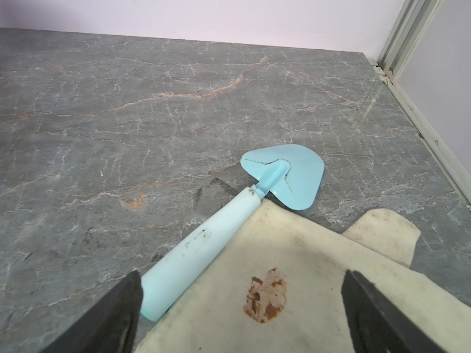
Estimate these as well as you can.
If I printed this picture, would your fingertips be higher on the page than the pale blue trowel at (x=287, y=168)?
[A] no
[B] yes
A

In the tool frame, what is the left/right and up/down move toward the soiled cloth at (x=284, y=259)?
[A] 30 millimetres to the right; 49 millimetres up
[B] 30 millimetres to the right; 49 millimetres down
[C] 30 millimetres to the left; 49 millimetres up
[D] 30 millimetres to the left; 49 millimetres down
B

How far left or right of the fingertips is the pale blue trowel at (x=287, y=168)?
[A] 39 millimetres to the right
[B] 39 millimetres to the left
A

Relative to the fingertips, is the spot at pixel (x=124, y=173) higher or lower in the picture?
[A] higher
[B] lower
A

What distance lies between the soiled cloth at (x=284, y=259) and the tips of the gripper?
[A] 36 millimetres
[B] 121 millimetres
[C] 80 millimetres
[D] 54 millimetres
C

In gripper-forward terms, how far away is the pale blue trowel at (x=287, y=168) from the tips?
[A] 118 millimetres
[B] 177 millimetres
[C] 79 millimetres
A

